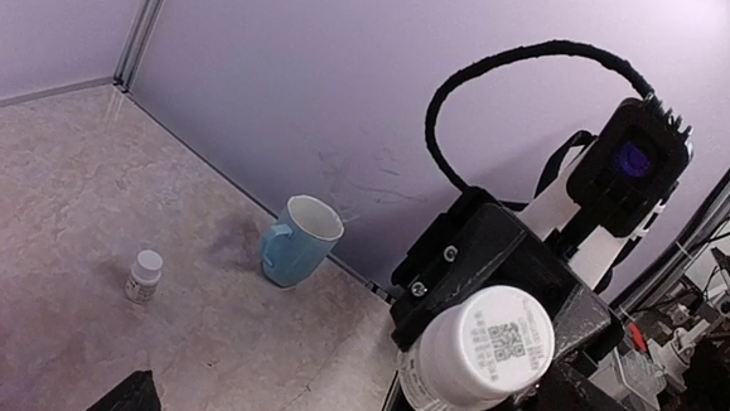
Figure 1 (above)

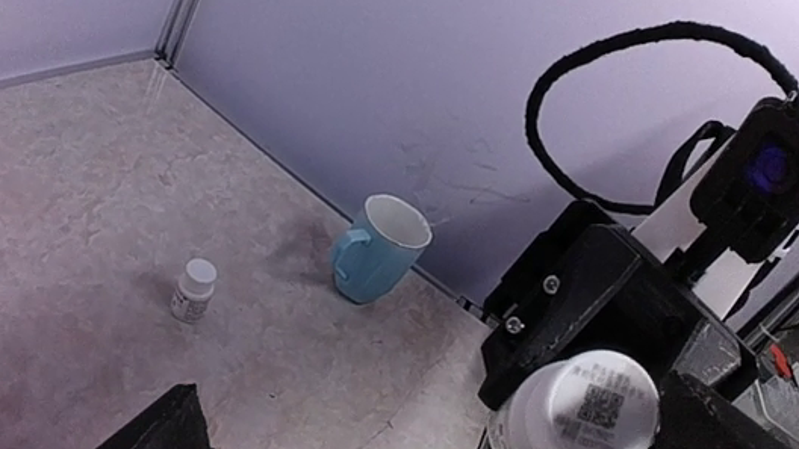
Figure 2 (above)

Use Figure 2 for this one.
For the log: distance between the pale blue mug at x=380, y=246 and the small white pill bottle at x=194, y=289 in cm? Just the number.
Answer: 19.5
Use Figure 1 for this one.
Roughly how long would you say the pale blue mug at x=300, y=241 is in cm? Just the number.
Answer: 13.1
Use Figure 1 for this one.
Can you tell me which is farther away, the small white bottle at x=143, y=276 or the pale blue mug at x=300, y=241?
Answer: pale blue mug
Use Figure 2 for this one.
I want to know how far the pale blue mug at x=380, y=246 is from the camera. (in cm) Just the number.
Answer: 54.5
